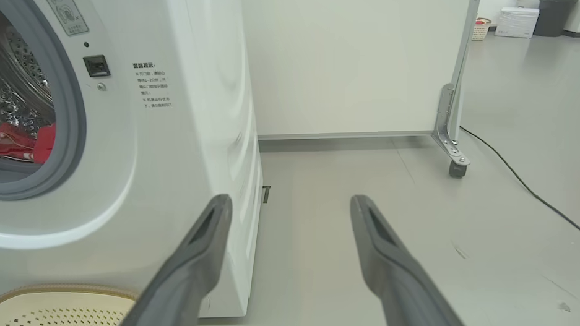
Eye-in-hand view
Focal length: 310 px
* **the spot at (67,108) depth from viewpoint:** 33cm
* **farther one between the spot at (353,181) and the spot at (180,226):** The spot at (353,181)
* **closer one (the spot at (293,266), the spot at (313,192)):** The spot at (293,266)
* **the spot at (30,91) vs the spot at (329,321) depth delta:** 12cm
